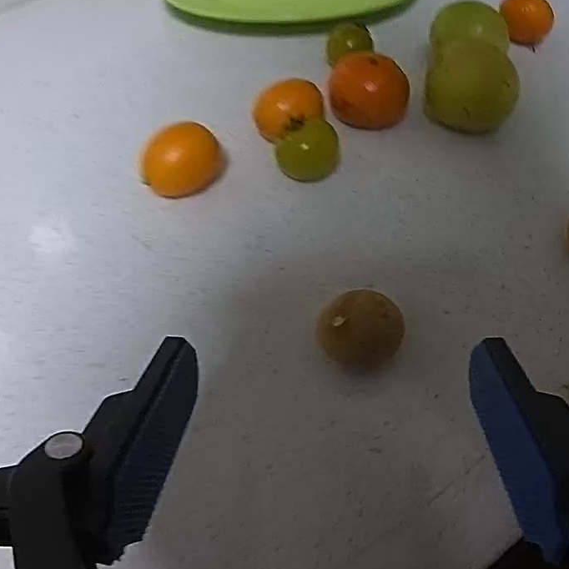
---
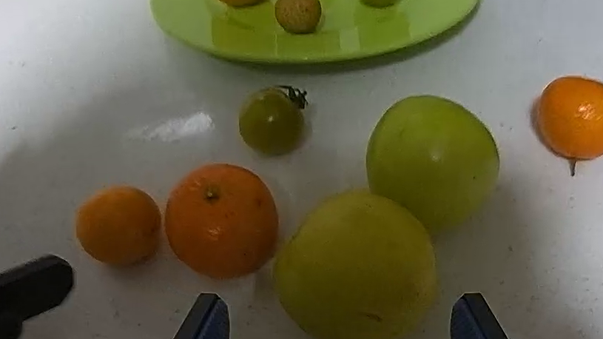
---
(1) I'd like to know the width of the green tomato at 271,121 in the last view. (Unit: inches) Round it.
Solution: 1 inch
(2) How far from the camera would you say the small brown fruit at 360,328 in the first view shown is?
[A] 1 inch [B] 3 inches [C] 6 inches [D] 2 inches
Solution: [C] 6 inches
